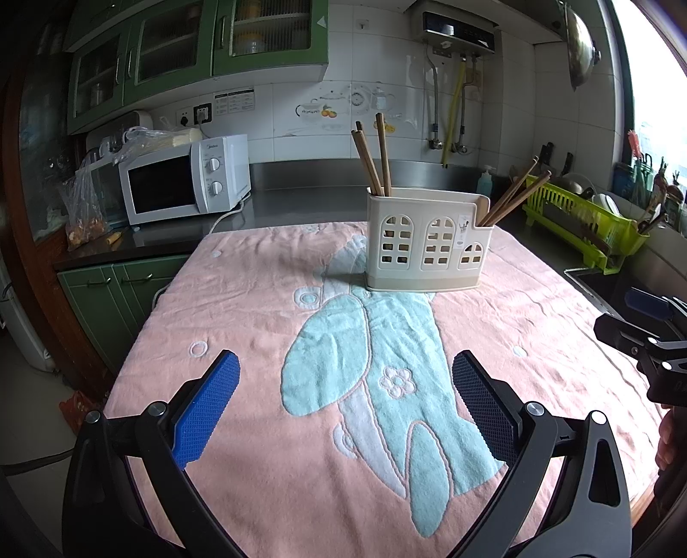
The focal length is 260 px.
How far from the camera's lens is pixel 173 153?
2.086 ft

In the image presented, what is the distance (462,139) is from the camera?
106.2 cm

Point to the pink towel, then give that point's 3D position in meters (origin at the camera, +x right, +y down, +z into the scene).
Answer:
(241, 301), at (-0.155, 0.035, 0.368)

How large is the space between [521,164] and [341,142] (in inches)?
34.79

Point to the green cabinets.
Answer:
[116, 296]

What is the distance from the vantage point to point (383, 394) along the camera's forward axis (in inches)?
9.71

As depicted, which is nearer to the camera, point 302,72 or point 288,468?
point 288,468

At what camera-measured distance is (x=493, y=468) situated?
0.163 meters

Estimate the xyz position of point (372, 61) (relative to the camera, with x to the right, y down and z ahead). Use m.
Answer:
(0.113, -0.927, 0.855)

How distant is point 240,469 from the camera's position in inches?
6.58

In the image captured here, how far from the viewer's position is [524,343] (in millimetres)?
296

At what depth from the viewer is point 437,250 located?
0.365m

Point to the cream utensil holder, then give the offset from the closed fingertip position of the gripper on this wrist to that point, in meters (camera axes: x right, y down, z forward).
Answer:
[427,245], offset (0.115, -0.080, 0.229)

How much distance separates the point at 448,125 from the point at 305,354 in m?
1.201

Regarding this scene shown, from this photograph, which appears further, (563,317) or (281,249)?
(281,249)

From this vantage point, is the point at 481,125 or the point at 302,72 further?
the point at 481,125

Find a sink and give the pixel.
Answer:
(593, 279)

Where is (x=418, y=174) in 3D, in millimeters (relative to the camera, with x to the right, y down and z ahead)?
(336, -480, 1144)

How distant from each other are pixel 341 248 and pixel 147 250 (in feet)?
1.911

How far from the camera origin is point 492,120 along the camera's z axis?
0.950 meters

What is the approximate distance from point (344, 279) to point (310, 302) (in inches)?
3.14
